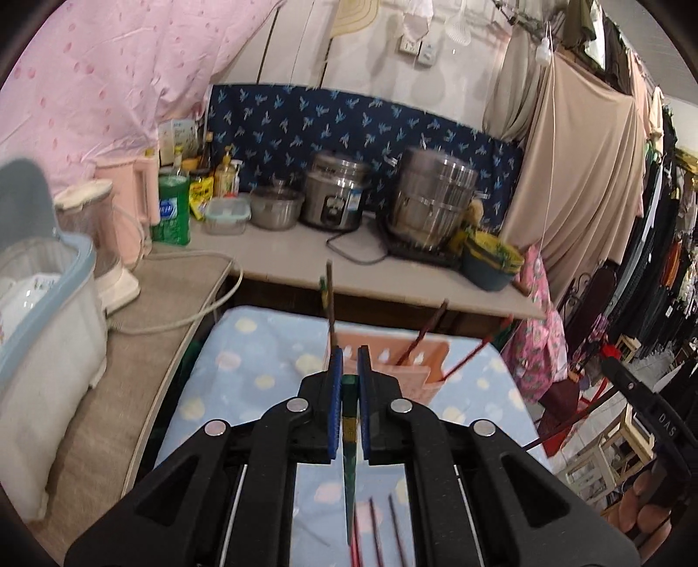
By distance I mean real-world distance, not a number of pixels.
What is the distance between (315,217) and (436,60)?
3.159 ft

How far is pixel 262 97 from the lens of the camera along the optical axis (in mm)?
863

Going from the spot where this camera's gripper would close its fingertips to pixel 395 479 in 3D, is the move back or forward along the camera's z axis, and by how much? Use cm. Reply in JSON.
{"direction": "forward", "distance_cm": 18.3}

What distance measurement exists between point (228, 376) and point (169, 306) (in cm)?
17.3

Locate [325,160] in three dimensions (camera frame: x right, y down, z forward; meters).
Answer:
(-0.080, -0.400, 0.812)

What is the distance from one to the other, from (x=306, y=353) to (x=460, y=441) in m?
0.463

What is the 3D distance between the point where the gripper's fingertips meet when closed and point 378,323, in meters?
0.754

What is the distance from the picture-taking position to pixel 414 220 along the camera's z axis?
83.2 centimetres

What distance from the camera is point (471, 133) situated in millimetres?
976

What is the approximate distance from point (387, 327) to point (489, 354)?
0.371m

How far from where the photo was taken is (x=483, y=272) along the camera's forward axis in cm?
82.0

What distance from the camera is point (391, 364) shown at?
40.8cm

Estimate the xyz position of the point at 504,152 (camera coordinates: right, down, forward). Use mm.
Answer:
(723, -611, 996)

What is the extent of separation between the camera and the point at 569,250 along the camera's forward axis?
42.03 inches

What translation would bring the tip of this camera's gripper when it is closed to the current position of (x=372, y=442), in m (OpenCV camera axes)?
(0.006, 0.008, -0.067)

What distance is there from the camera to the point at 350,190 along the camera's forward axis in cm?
85.0

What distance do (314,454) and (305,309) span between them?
775mm

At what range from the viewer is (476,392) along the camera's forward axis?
0.488 metres

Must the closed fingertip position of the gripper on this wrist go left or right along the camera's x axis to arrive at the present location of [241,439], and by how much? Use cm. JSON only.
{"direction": "left", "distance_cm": 3.1}

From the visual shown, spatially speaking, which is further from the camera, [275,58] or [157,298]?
[275,58]

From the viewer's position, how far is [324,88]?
86.3cm

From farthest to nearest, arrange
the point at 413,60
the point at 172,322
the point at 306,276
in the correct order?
the point at 413,60 → the point at 306,276 → the point at 172,322

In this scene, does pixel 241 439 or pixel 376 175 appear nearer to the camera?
pixel 241 439

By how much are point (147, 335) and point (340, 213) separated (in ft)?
2.273

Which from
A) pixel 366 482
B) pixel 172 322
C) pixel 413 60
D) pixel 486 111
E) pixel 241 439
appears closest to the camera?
pixel 241 439

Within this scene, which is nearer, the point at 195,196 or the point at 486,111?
the point at 195,196

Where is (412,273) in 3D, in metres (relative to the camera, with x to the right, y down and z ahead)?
(0.196, -0.029, 0.823)
